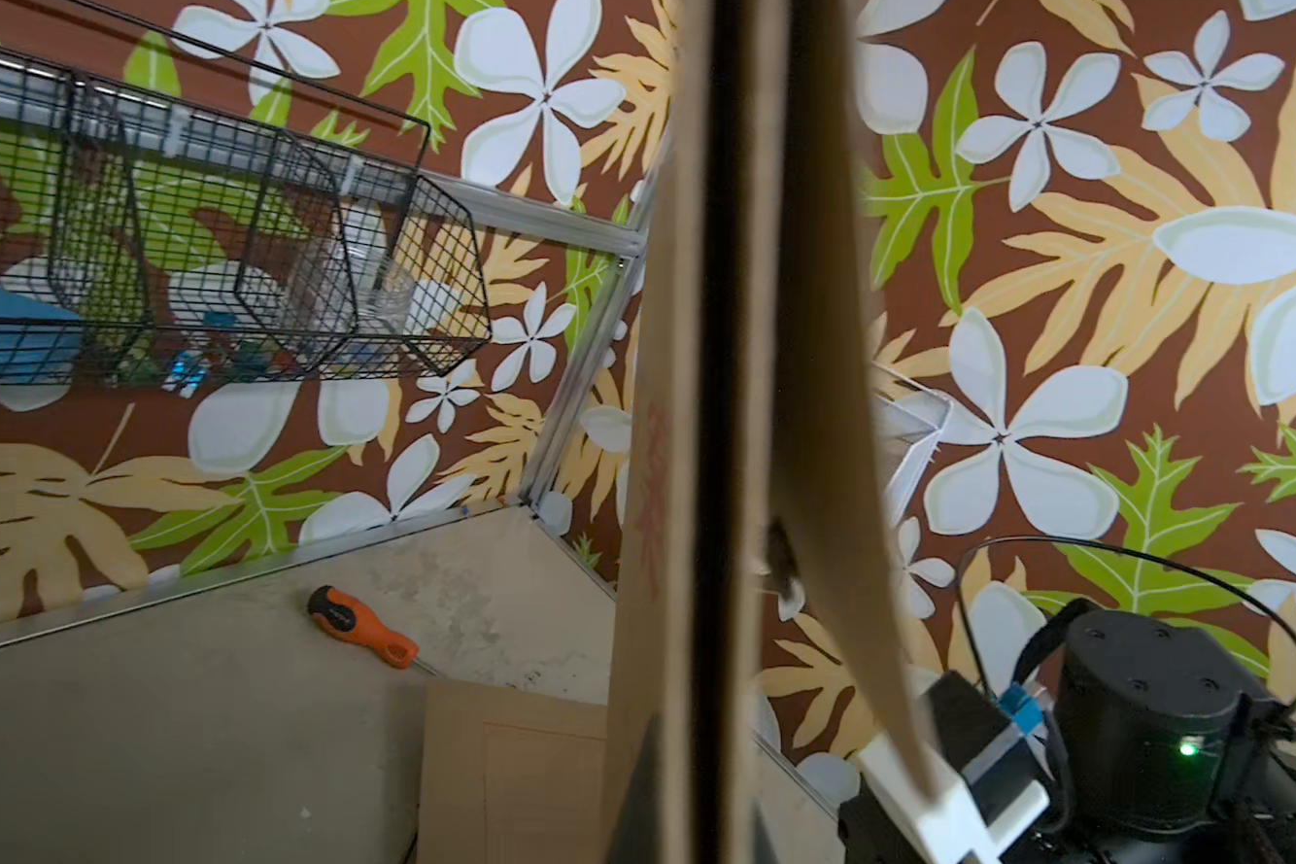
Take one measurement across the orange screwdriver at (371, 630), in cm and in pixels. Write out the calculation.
Actual span ≈ 10.9 cm
Opposite edges: (309, 599), (417, 653)
Span in the image = √((417 - 309)² + (653 - 599)²) = 121 px
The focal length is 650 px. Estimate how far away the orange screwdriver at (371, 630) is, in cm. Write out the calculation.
Depth = focal length × actual span / span in the image = 650 × 10.9 / 121 = 58.6 cm
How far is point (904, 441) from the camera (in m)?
0.710
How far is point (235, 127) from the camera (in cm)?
43.7
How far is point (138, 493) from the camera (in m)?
0.548
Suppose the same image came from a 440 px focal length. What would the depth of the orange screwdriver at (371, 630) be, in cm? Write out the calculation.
Depth = focal length × actual span / span in the image = 440 × 10.9 / 121 = 39.6 cm
